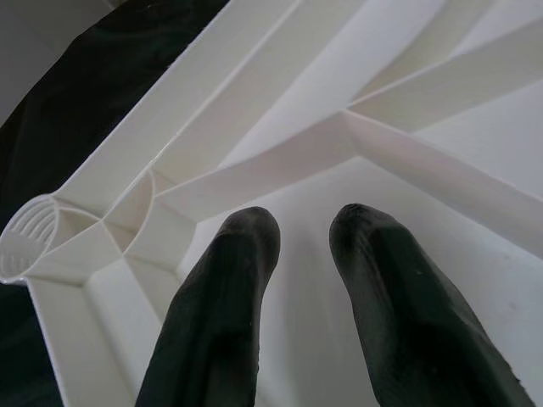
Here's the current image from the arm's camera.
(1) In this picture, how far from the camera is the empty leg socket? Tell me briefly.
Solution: It's about 7.3 inches away.
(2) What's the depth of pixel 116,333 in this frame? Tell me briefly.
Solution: About 6.1 inches from the camera.
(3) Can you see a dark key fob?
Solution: No
